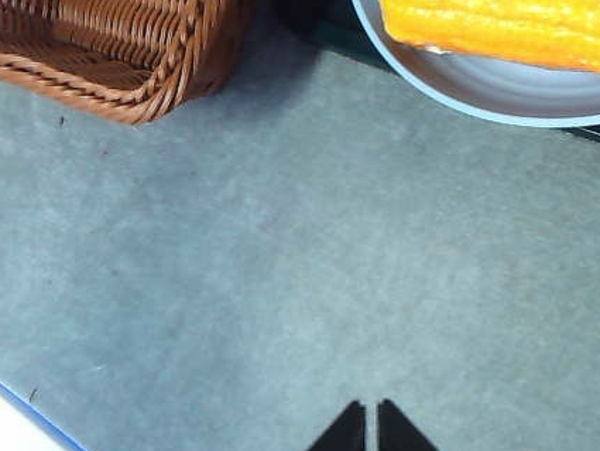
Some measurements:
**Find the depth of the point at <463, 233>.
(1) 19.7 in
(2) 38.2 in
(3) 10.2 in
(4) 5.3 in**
(3)

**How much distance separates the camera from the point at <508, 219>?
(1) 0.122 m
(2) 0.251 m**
(2)

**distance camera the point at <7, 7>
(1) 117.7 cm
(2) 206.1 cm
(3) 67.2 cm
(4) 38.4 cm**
(4)

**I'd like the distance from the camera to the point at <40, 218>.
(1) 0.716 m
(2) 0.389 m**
(2)

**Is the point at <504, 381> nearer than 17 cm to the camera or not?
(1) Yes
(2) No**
(2)

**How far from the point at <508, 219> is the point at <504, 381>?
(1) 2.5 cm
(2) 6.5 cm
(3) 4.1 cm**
(2)

